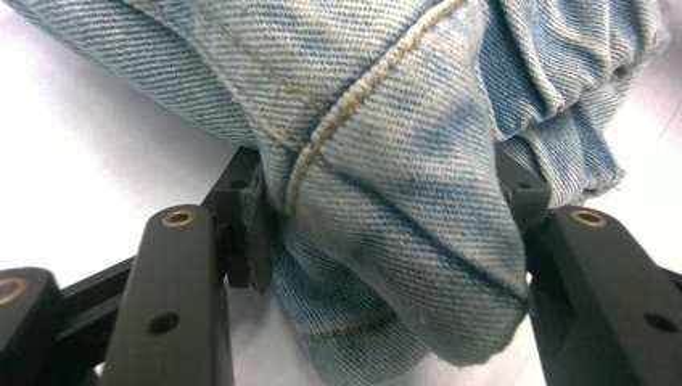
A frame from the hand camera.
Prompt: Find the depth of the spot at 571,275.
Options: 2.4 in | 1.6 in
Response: 2.4 in

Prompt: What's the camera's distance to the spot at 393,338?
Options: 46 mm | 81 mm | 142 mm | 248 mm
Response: 81 mm

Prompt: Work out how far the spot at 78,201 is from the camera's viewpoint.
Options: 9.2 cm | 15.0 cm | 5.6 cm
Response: 9.2 cm

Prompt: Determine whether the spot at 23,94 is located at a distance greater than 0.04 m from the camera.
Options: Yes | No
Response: Yes

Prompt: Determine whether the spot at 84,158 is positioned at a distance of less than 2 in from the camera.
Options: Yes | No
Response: No

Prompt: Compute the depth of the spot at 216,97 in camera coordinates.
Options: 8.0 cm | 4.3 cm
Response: 8.0 cm

